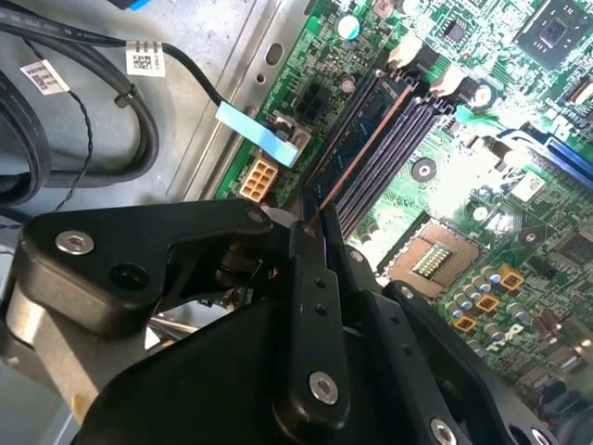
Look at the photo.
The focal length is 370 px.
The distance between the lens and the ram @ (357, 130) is 157 millimetres.
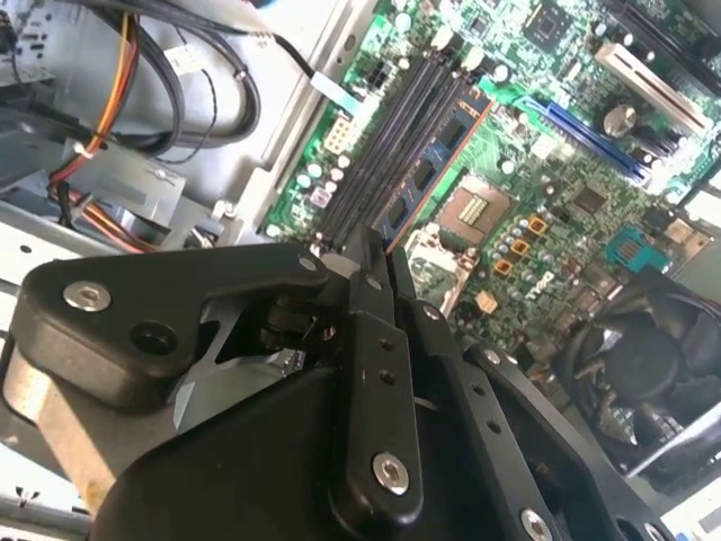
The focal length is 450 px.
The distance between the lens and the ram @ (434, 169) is 286 millimetres.
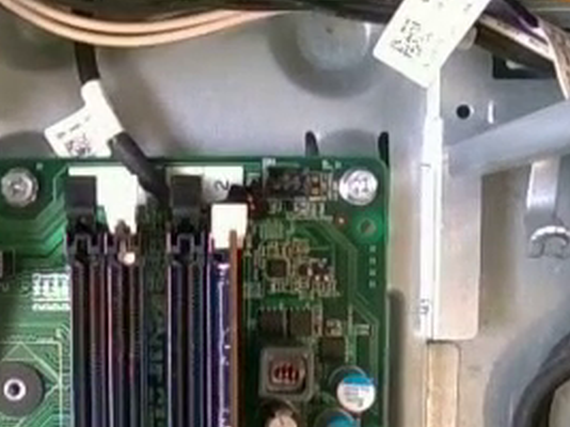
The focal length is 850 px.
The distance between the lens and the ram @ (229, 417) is 162 millimetres.
